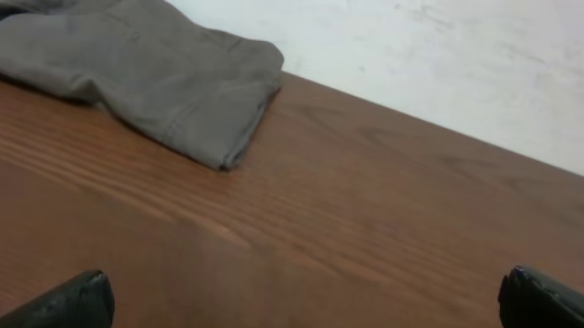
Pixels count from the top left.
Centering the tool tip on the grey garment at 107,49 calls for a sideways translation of 206 mm left.
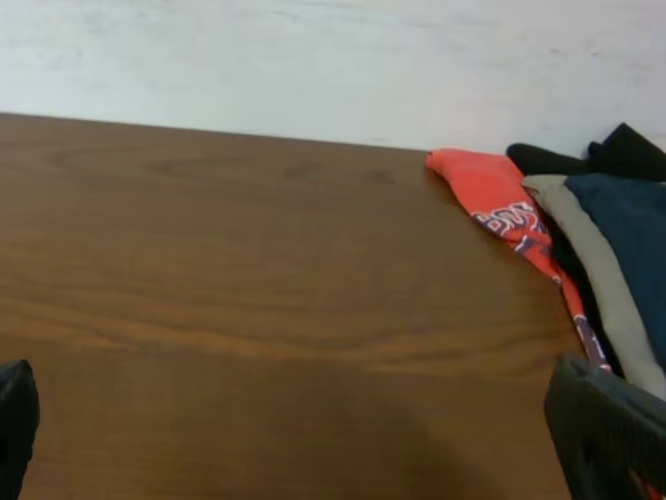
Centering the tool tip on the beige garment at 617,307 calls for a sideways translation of 211 mm right.
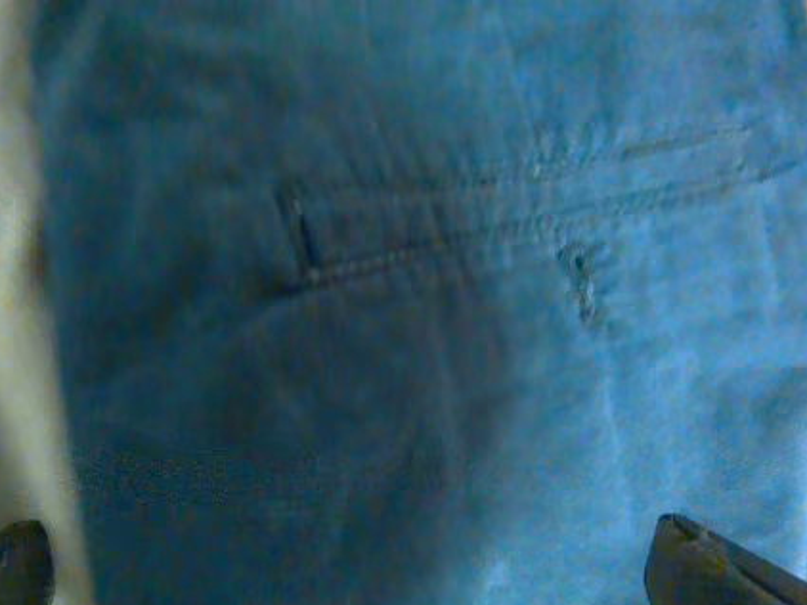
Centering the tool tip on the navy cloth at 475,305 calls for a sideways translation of 27 mm right.
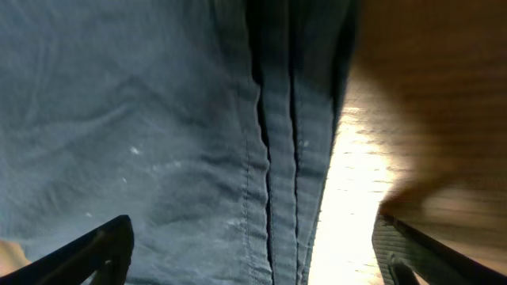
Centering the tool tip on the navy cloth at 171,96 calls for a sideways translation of 35 mm left.
